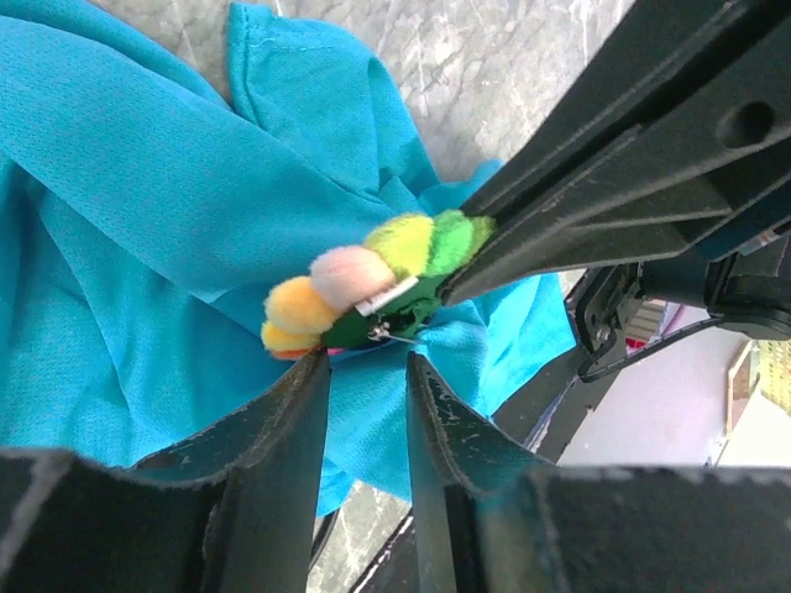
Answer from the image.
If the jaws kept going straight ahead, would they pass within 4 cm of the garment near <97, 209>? no
